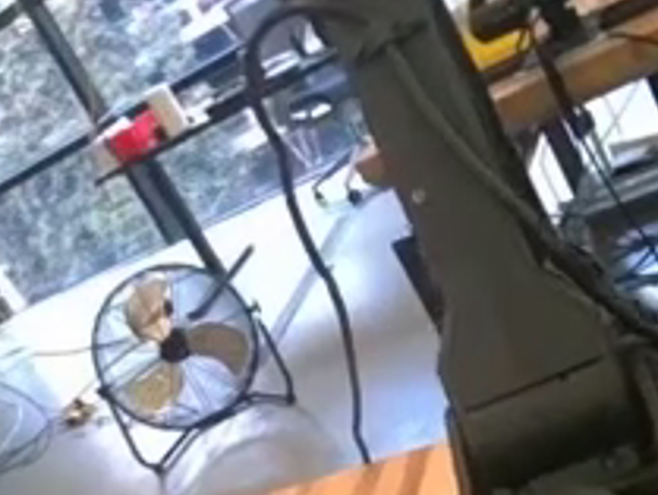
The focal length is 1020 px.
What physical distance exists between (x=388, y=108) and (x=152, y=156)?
4.211 meters

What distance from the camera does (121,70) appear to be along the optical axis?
4.833m

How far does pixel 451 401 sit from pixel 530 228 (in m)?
0.071

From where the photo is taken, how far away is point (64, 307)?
203.72 inches

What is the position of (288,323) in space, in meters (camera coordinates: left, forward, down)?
(0.172, 4.087, 0.308)

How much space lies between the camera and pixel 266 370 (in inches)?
139.49

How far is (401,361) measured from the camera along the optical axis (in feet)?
10.487

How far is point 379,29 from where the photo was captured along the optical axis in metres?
0.407

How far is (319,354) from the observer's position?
363.7 centimetres

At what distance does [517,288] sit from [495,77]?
4.998ft

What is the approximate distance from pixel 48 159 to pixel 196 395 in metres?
2.043

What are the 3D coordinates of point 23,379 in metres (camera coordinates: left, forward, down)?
(1.474, 4.772, 0.635)

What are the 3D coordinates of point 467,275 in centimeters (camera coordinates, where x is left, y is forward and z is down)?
(-5.1, 39.3, 1.2)

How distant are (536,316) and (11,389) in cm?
469.5

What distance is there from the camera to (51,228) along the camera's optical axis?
200.61 inches

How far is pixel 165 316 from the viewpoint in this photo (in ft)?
11.468

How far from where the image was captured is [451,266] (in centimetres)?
39.5
